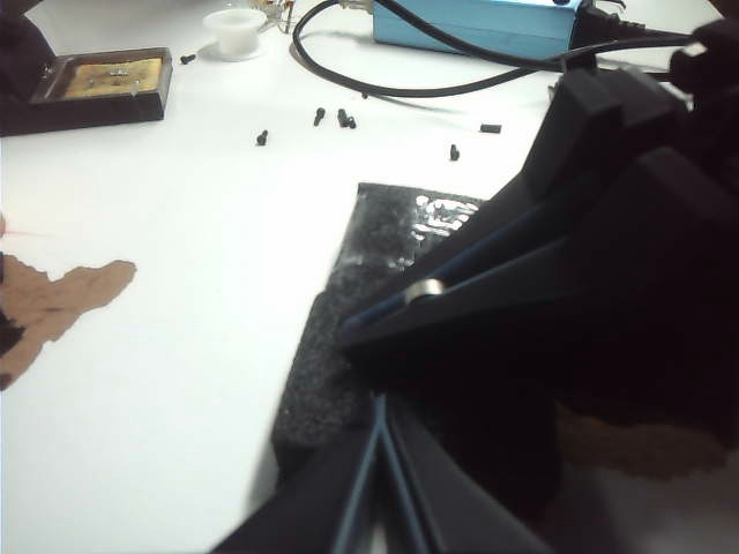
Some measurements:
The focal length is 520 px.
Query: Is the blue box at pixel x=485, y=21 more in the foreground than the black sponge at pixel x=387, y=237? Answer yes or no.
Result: No.
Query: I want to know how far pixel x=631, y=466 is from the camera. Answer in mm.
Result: Its depth is about 149 mm.
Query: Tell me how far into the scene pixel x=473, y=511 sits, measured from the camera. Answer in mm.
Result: About 64 mm from the camera.
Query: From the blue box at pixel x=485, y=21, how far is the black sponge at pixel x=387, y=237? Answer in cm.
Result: Just about 24.6 cm.
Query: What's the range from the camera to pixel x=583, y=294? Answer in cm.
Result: Pixel x=583, y=294 sits about 11.3 cm away.
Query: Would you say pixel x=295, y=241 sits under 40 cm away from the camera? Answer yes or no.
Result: Yes.
